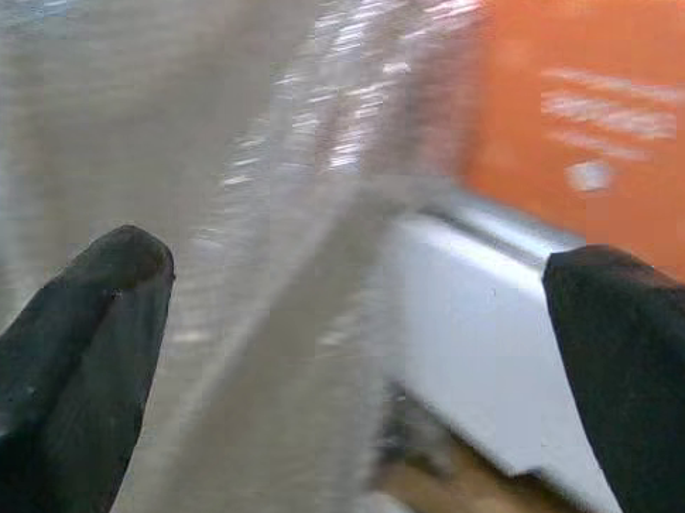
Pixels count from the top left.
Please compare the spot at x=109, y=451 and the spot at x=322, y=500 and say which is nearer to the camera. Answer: The spot at x=109, y=451
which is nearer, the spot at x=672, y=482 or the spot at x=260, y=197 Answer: The spot at x=672, y=482
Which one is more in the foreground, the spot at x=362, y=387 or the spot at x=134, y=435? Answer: The spot at x=134, y=435
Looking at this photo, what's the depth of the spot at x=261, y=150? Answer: Roughly 274mm
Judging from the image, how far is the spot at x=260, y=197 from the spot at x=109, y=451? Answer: Roughly 214mm
